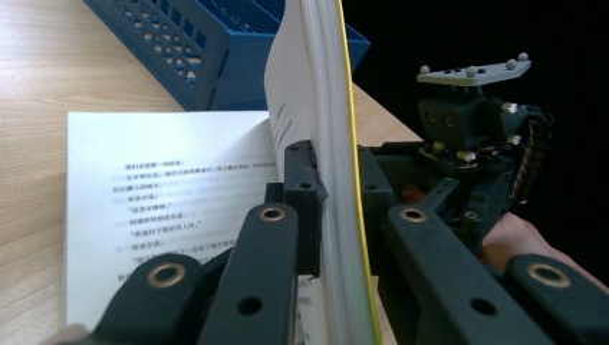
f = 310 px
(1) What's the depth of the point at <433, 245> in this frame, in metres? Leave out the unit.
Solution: 0.06
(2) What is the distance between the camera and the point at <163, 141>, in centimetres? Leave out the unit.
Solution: 19
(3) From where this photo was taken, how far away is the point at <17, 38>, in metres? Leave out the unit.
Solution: 0.25
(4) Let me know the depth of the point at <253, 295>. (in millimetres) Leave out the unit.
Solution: 53
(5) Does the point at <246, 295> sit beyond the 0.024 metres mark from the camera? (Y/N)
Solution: Y
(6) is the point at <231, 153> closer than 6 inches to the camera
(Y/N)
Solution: N
